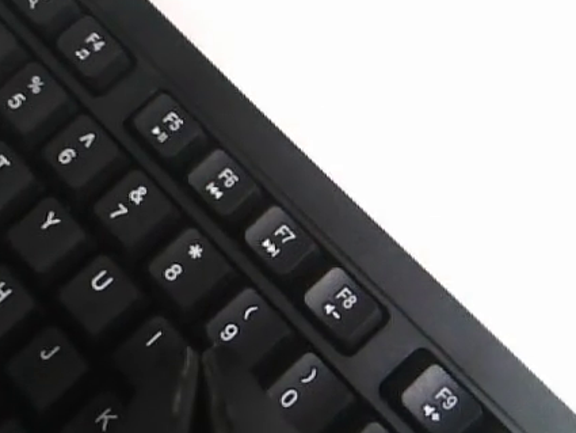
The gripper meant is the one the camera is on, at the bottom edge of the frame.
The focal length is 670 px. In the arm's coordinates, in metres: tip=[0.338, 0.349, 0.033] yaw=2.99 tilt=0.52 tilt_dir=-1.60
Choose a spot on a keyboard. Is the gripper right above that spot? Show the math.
Keyboard: at (21, 196)
Spot straight below the gripper: (202, 417)
Offset right in the picture ~ -0.044 m
Offset up in the picture ~ 0.049 m
Picture right, in the arm's axes = (cos(yaw), sin(yaw)) = (cos(2.99), sin(2.99)) = (-0.989, 0.151)
Picture up, in the arm's axes = (-sin(yaw), cos(yaw)) = (-0.151, -0.989)
Move = offset right * picture right + offset up * picture up = -0.044 * (-0.989, 0.151) + 0.049 * (-0.151, -0.989) = (0.036, -0.055) m
Target = tip + move = (0.338, 0.349) + (0.036, -0.055) = (0.374, 0.294) m
Length of the move = sqrt(0.036**2 + (-0.055)**2) = 0.066 m
Lined up (within 0.02 m)? 0.066 >= 0.02, so no
